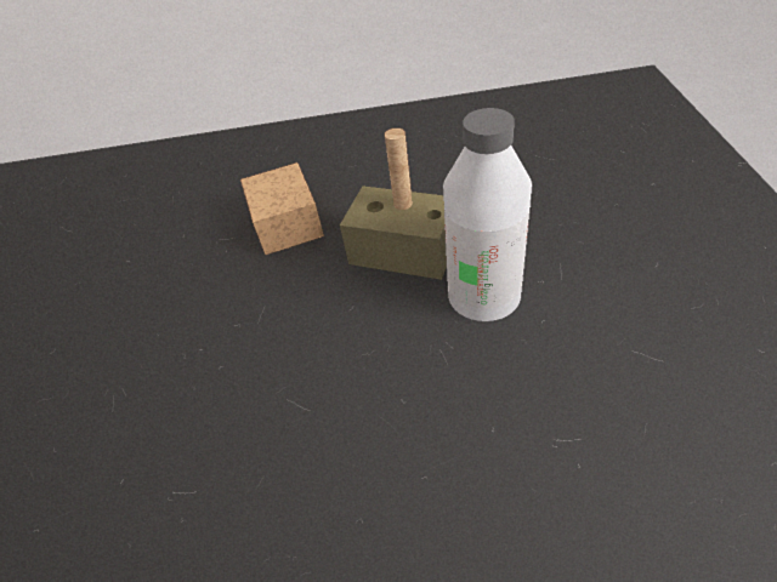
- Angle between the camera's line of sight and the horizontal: 47 deg
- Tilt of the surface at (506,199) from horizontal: 63 deg
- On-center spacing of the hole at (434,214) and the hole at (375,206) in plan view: 2 inches
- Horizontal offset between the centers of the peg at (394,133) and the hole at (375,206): 1 inch
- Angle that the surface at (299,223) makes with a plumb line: 0 deg
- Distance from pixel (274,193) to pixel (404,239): 5 inches
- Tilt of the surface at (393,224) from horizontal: 0 deg
